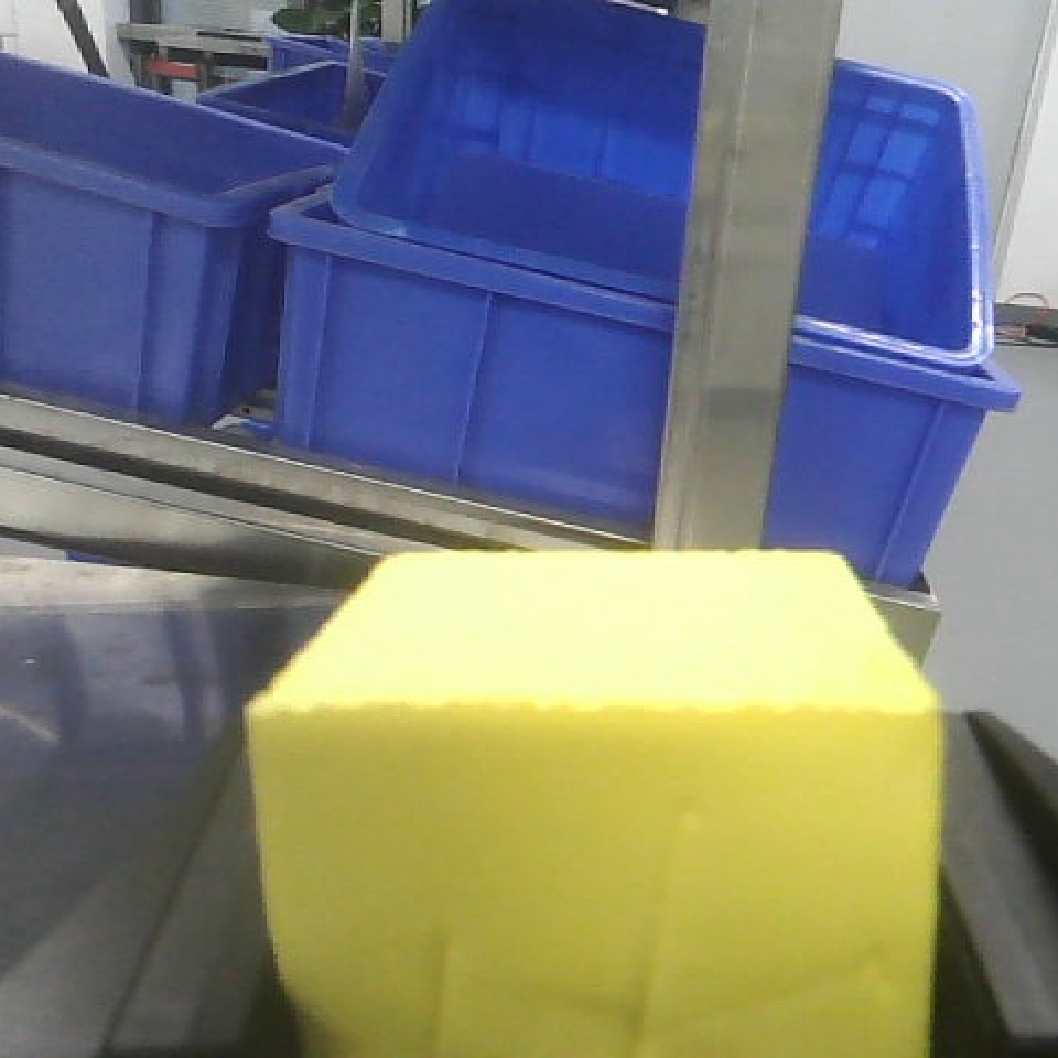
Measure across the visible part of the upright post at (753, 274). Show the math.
True span ≈ 6.2 cm
Edge pixels: (685, 267), (799, 279)
Span in pixels = √((799 − 685)² + (279 − 267)²) = 115 px
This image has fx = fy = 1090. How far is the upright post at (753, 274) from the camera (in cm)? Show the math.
Depth = focal length × true span ÷ span in pixels = 1090 × 6.2 ÷ 115 = 58.8 cm
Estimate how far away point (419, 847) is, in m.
0.077
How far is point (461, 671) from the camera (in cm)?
7.7
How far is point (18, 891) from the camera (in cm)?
40.7
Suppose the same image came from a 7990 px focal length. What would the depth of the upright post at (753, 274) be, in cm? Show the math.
Depth = focal length × true span ÷ span in pixels = 7990 × 6.2 ÷ 115 = 430.8 cm
